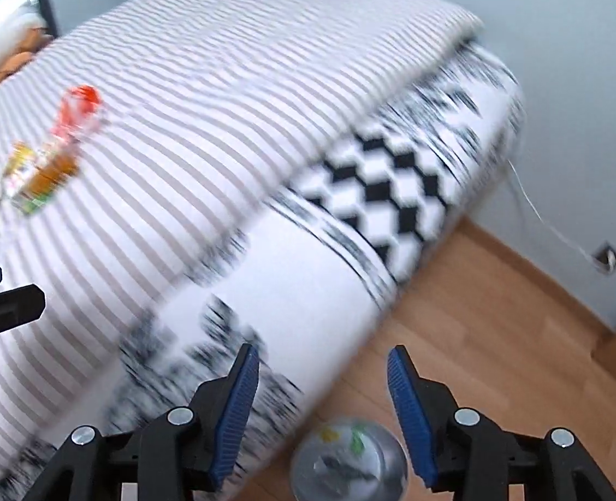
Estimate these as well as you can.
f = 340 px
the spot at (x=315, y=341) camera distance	0.295 m
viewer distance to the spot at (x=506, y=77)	0.632 m
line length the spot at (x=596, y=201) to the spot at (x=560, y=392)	0.634 m
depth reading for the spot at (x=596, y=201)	0.698 m
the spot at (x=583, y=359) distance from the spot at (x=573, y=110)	0.875 m
